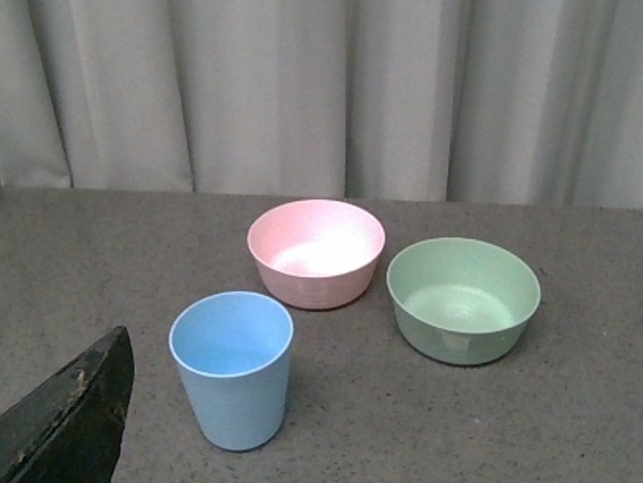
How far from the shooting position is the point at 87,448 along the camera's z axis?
0.09 m

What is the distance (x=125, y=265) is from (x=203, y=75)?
0.689 ft

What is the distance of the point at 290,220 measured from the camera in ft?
1.98

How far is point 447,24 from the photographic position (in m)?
0.59

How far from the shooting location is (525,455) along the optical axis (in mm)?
422

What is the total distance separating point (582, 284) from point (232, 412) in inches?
13.68

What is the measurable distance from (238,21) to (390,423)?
393mm

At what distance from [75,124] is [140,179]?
0.303ft

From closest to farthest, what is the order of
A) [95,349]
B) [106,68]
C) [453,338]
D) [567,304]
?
1. [95,349]
2. [453,338]
3. [567,304]
4. [106,68]

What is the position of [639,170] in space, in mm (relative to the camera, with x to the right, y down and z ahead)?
(347, -78, 680)

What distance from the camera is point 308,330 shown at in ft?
1.73

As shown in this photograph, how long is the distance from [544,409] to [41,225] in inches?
20.37

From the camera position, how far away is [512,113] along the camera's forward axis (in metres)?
0.66

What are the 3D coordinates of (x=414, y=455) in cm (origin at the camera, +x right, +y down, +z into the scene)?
(6.1, 14.1, 42.4)

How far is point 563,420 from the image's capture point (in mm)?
444

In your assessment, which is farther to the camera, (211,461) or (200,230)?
(200,230)

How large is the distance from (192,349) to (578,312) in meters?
0.33

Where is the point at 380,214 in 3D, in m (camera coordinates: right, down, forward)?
(0.064, -0.030, 0.680)

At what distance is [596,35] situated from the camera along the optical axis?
24.82 inches

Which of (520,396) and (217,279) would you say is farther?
(217,279)

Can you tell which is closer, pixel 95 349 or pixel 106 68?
pixel 95 349

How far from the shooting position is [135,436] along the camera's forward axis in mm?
439

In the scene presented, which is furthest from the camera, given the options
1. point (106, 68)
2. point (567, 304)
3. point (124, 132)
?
point (124, 132)
